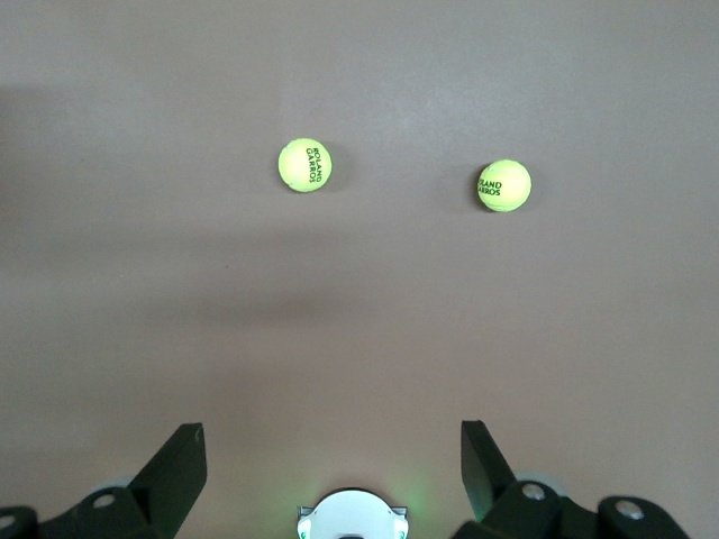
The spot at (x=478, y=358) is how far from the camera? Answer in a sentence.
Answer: The spot at (x=478, y=358) lies at roughly 26.5 inches from the camera.
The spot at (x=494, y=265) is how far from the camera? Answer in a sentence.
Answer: The spot at (x=494, y=265) lies at roughly 25.1 inches from the camera.
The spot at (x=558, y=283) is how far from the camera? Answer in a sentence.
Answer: The spot at (x=558, y=283) lies at roughly 25.3 inches from the camera.
